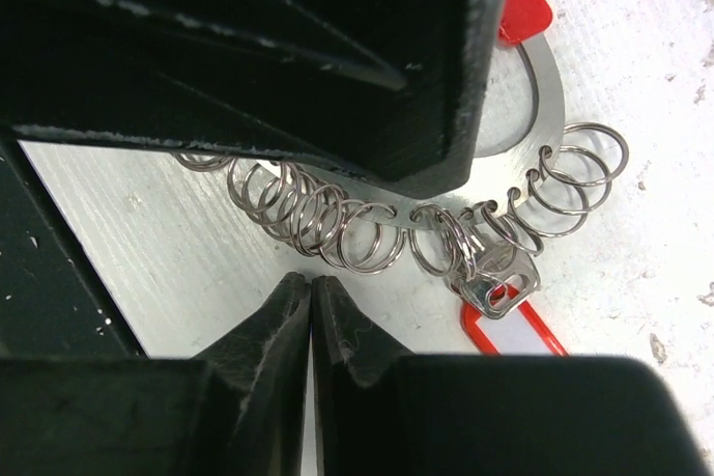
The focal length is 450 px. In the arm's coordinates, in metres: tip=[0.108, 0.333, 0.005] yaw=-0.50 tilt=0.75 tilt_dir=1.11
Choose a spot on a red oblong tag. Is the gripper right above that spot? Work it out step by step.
Red oblong tag: at (527, 15)
Going straight down, the gripper lands at: (310, 279)
Offset right in the picture ≈ 0.067 m
Offset up in the picture ≈ 0.084 m
Picture right, in the arm's axes = (cos(yaw), sin(yaw)) = (cos(-0.50), sin(-0.50)) = (0.878, -0.479)
Picture up, in the arm's axes = (-sin(yaw), cos(yaw)) = (0.479, 0.878)
Move = offset right × picture right + offset up × picture up = 0.067 × (0.878, -0.479) + 0.084 × (0.479, 0.878) = (0.099, 0.042) m
Goal = tip + move = (0.108, 0.333) + (0.099, 0.042) = (0.207, 0.375) m
Length of the move = √(0.099² + 0.042²) = 0.108 m
Lined up (within 0.02 m)? 0.108 ≥ 0.02, so no
